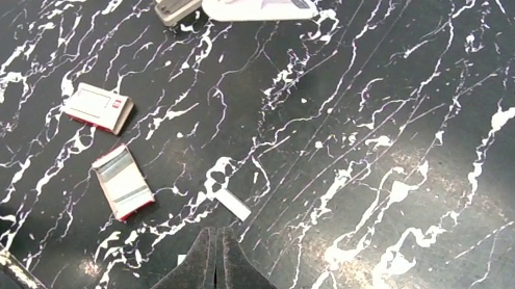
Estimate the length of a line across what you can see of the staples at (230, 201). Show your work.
True span ≈ 3.8 cm
Edges: (217, 190), (248, 217)
Apparent span = √((248 - 217)² + (217 - 190)²) = 41 px
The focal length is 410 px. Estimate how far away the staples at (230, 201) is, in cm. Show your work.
Distance = focal length · true span / apparent span = 410 · 3.8 / 41 = 38.0 cm
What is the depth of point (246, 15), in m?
0.319
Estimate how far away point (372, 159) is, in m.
0.359
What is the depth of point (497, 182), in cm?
32.9
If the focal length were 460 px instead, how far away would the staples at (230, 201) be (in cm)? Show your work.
Distance = focal length · true span / apparent span = 460 · 3.8 / 41 = 42.6 cm
